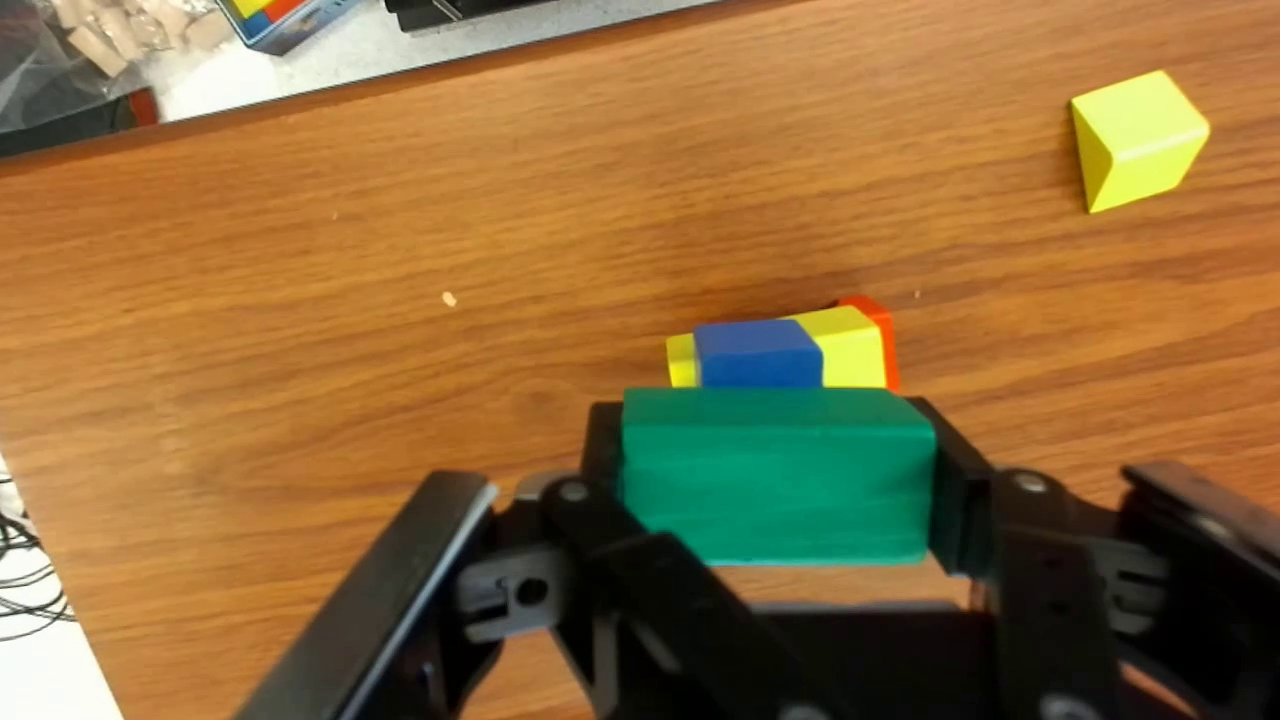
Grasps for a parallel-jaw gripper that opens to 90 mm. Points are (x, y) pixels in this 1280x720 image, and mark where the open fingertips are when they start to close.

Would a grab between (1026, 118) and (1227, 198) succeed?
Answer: No

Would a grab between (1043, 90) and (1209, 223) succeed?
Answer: No

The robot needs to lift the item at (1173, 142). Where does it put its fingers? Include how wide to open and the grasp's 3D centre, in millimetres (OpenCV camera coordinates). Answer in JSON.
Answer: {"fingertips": [[1043, 172], [1213, 123]], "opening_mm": 54, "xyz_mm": [160, -70, 242]}

